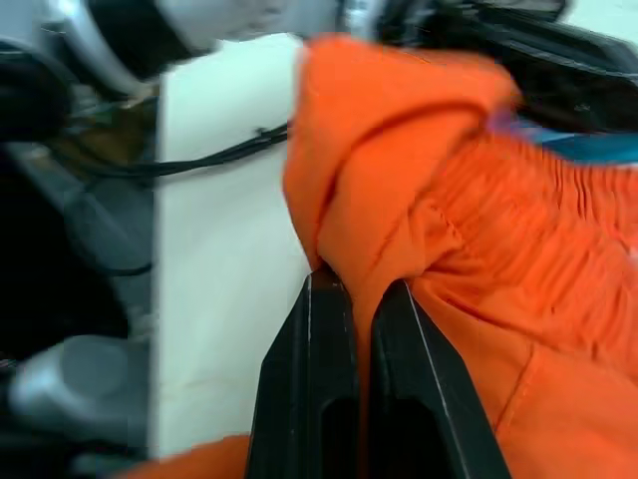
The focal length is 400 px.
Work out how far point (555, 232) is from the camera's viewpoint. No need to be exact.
approximately 4 in

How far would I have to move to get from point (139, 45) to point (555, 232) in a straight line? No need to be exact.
approximately 8 in

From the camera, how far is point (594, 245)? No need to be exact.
approximately 4 in

